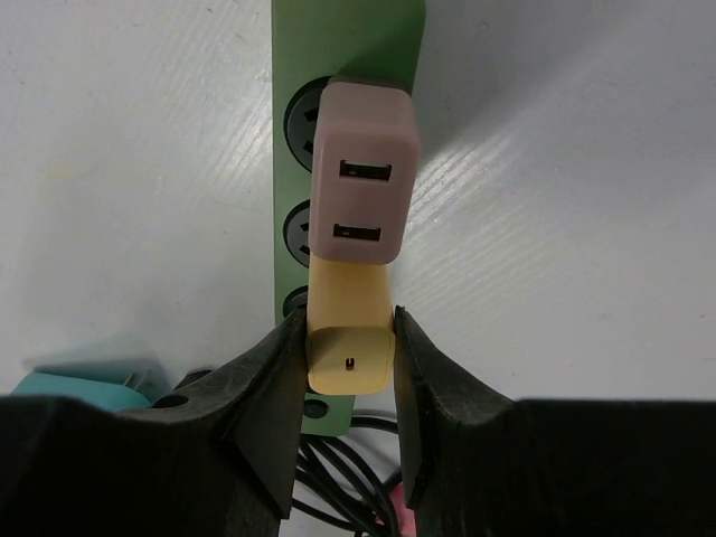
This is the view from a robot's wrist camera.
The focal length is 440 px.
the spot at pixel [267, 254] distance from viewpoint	23 cm
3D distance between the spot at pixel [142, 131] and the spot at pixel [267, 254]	8 cm
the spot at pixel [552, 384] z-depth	25 cm
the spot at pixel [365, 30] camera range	13 cm
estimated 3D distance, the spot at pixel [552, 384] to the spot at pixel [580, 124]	15 cm
